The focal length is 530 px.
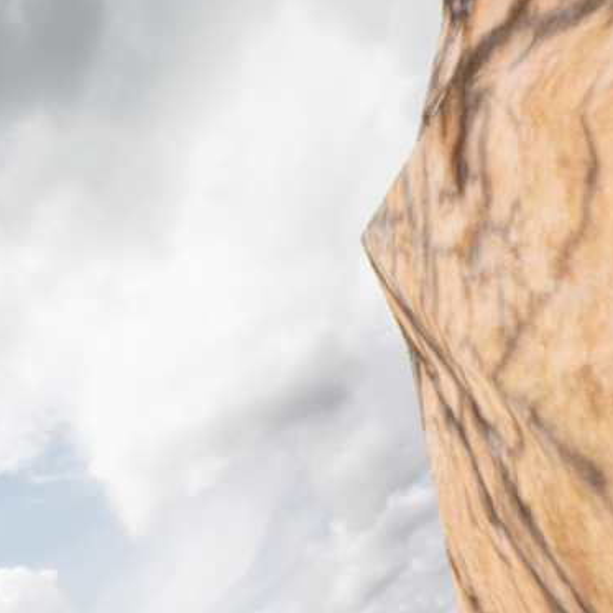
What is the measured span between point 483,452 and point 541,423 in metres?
1.56

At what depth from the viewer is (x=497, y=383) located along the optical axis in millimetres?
3234

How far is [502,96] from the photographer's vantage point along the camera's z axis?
110 inches

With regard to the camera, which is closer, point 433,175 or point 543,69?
point 543,69

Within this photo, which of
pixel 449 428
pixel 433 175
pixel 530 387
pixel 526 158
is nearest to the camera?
pixel 526 158

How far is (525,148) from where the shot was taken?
271 centimetres

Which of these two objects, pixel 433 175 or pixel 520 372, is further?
pixel 433 175

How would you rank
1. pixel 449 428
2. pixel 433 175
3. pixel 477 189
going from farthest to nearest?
pixel 449 428 → pixel 433 175 → pixel 477 189

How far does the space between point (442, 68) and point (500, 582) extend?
573 cm

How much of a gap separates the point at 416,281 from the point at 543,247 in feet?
5.64

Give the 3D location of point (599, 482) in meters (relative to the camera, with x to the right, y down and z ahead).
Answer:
(1.26, 0.78, 2.43)

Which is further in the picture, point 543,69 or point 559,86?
point 543,69

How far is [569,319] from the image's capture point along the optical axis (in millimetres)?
2514

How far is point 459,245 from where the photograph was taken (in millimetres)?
3513

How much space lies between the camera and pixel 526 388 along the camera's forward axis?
2.92 meters

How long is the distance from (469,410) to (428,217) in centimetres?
166

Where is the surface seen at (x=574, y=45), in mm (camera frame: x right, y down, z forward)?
(1078, -1040, 2428)

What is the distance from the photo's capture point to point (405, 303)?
202 inches

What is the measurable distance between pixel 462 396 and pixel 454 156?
7.04 ft

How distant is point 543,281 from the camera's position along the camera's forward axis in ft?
8.78

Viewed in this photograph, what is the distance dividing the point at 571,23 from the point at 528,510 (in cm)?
264

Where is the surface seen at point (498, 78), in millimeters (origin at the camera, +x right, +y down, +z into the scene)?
(943, -1106, 2888)

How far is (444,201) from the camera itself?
365 centimetres
